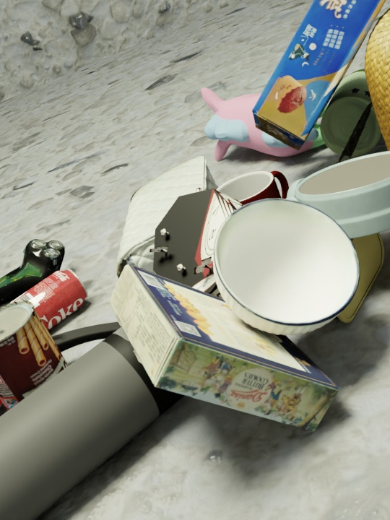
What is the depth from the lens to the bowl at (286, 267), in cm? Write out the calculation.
Edges: (213, 267), (359, 267)
Real size across the line of sight: about 12.0 cm
Size in the image = 359 - 213 = 146 px
Focal length: about 660 px
Depth = focal length * real size / size in the image = 660 * 12.0 / 146 = 54.2 cm
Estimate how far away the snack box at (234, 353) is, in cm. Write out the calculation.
Edges: (111, 303), (336, 393)
Real size across the line of sight: about 19.2 cm
Size in the image = sqrt((336 - 111)^2 + (393 - 303)^2) = 242 px
Depth = focal length * real size / size in the image = 660 * 19.2 / 242 = 52.4 cm
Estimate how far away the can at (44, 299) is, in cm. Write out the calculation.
Edges: (12, 301), (86, 293)
Real size across the line of sight: about 9.0 cm
Size in the image = sqrt((86 - 12)^2 + (301 - 293)^2) = 74 px
Depth = focal length * real size / size in the image = 660 * 9.0 / 74 = 80.3 cm
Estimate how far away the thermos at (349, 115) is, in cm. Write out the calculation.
Edges: (356, 70), (356, 157)
Real size across the line of sight: about 11.8 cm
Size in the image = 157 - 70 = 87 px
Depth = focal length * real size / size in the image = 660 * 11.8 / 87 = 89.5 cm
